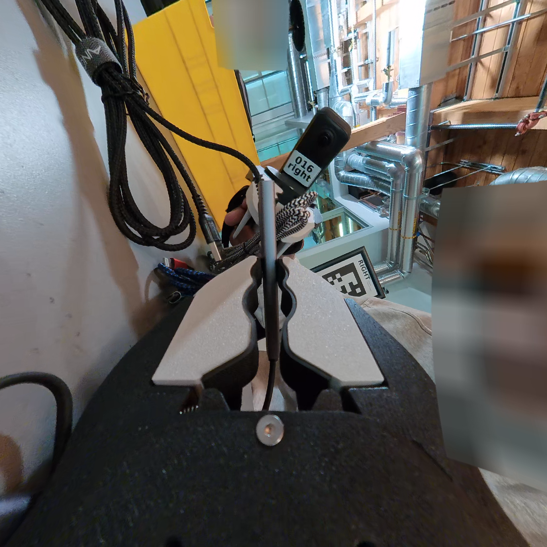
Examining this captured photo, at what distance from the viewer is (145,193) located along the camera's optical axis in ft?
0.542

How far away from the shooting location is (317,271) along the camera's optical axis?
3.237 ft

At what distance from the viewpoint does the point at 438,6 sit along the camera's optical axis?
181.7 centimetres

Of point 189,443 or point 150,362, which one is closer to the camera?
point 189,443

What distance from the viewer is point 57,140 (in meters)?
0.098

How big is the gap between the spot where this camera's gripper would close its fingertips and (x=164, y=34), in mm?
285

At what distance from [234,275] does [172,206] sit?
6.4cm

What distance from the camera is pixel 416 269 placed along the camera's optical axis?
10.946ft

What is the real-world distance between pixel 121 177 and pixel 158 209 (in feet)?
0.180

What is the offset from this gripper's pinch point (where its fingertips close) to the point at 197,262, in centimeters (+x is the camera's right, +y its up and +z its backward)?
(-7.3, 0.1, -7.9)

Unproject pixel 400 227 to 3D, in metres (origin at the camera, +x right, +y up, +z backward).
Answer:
(1.639, 0.594, -2.963)

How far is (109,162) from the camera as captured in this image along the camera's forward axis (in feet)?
0.405

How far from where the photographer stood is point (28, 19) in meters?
0.108

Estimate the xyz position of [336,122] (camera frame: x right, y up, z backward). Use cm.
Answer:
(6.5, 15.6, -23.7)

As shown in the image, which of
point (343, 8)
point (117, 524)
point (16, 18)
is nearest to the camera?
point (117, 524)

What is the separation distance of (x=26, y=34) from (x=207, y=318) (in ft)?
0.499

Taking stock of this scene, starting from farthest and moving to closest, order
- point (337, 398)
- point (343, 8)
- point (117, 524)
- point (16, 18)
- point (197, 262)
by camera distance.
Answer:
point (343, 8), point (197, 262), point (16, 18), point (337, 398), point (117, 524)

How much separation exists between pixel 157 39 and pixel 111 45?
5.65 inches

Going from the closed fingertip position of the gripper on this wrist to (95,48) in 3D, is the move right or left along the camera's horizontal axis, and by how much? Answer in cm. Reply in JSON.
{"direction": "left", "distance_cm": 9.2}

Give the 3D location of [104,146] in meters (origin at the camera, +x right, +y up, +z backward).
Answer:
(-0.098, 0.074, -0.133)

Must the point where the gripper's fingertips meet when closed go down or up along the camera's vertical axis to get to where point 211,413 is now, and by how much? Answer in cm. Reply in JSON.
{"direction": "down", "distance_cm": 4.1}

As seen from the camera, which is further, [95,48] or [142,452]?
[95,48]

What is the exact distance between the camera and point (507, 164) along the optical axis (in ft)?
7.832

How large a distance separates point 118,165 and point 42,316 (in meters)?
0.090

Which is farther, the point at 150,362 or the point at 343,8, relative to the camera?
the point at 343,8

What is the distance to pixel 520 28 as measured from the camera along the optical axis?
6.381ft

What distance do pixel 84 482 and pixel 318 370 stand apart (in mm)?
56
